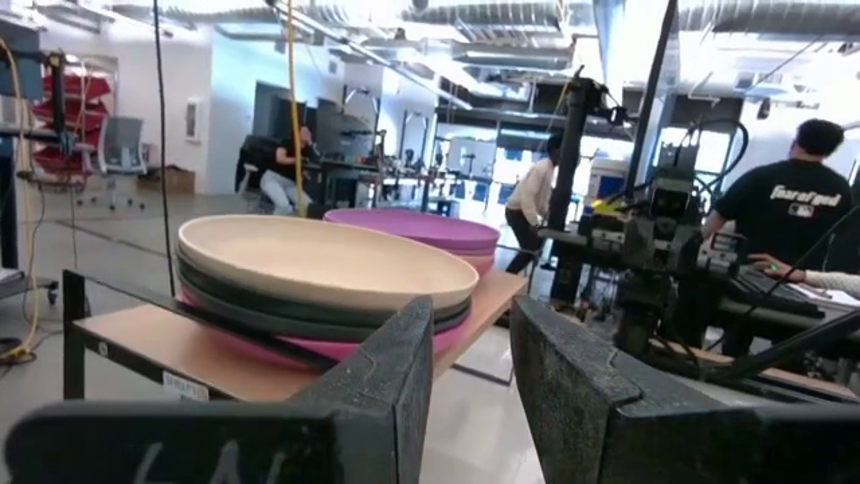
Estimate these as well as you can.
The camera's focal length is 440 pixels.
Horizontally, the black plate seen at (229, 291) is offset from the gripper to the left.
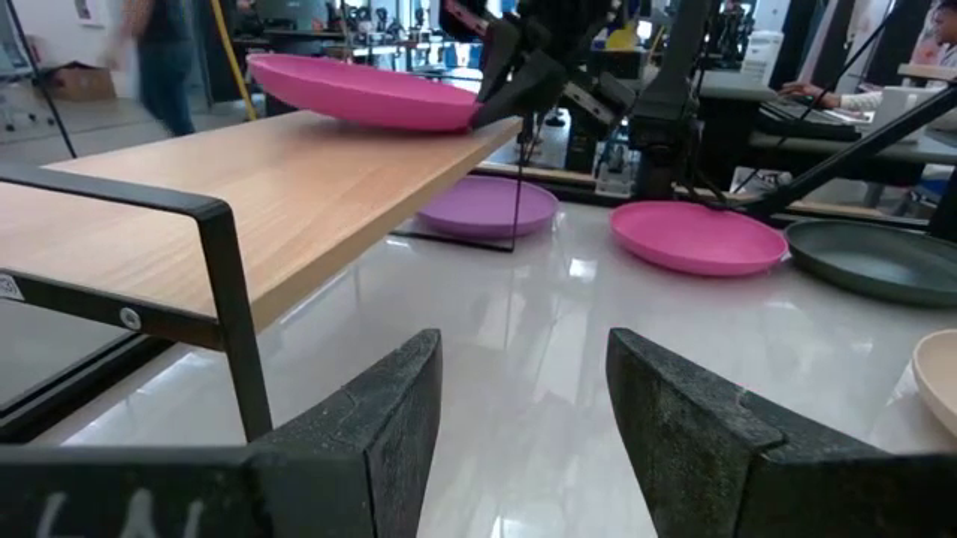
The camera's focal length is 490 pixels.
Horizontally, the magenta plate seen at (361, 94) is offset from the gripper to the left.
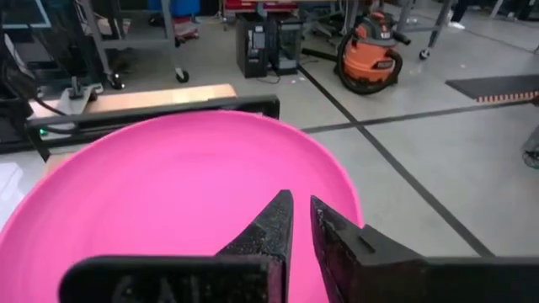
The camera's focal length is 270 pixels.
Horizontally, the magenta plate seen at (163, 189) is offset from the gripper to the left.
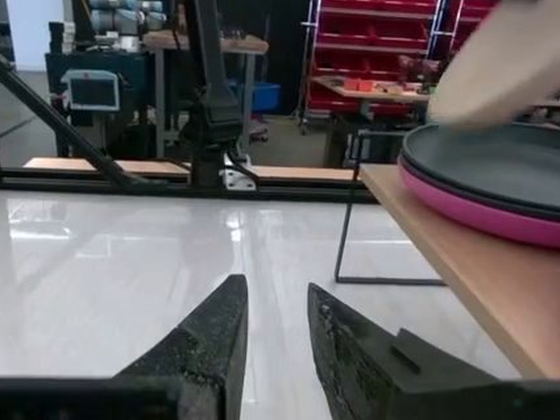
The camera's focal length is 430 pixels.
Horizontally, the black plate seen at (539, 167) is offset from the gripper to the right.
